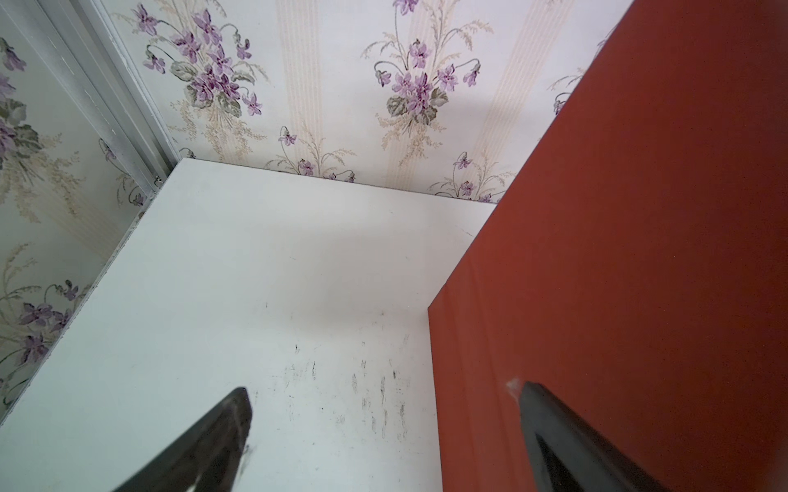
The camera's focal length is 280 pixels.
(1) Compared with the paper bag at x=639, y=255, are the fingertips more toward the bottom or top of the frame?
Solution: Bottom.
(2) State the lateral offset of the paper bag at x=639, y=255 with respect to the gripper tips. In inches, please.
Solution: Right by 3.0 inches.
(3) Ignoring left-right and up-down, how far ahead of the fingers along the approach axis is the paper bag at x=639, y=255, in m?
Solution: About 0.012 metres.
